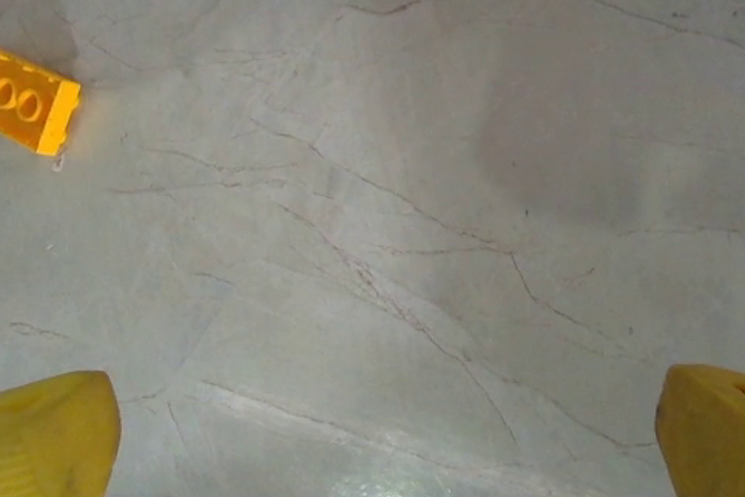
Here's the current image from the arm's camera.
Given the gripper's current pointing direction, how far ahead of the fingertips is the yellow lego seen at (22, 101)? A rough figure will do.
17 cm from the fingertips.
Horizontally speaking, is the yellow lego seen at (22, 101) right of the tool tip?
no
